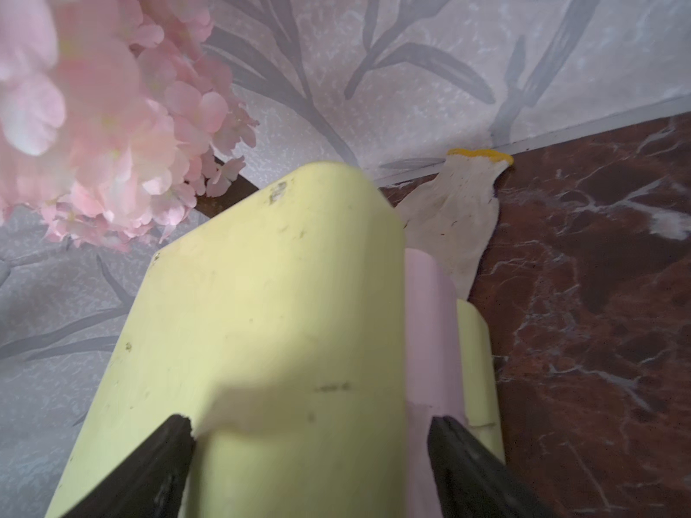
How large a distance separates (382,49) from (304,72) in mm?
103

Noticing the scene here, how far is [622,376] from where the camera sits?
0.223 m

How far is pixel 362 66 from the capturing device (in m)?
0.350

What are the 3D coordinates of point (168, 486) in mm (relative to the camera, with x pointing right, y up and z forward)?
(-50, -59, 75)

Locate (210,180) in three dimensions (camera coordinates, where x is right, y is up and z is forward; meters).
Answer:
(-0.102, 0.055, 0.208)

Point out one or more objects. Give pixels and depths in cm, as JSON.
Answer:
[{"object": "white glove", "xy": [455, 210], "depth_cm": 35.2}]

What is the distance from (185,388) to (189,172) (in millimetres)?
131

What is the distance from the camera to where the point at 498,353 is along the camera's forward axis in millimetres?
267

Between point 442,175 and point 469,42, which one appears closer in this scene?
point 469,42

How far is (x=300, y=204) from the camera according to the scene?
0.119m

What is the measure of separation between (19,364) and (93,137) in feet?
2.035

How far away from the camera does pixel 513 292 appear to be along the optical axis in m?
0.285

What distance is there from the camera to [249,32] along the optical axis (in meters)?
0.344

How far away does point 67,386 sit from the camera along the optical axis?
480 mm

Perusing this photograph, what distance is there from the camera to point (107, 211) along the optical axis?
155mm

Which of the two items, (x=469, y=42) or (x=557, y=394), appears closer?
(x=557, y=394)

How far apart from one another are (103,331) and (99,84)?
24.59 inches

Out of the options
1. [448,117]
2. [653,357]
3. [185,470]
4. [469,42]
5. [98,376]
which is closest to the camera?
[185,470]
